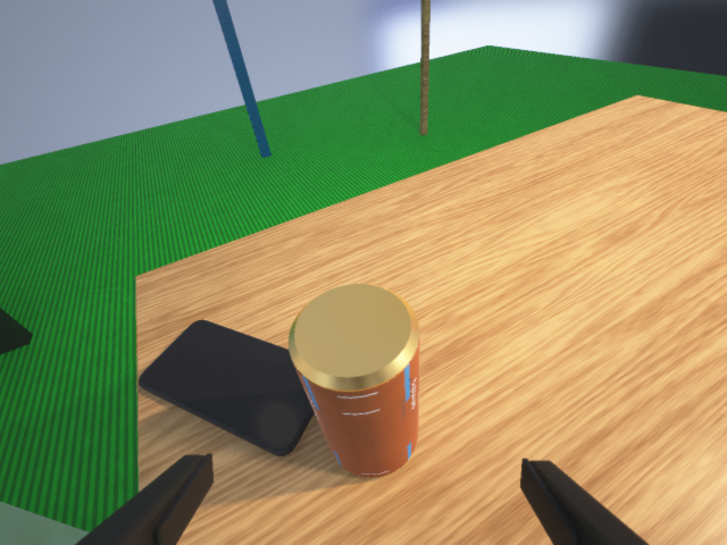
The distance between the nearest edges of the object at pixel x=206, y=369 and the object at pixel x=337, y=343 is 14 mm.
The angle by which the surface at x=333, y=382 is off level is 44°.
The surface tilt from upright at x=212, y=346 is 90°.
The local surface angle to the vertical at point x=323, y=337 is 90°.
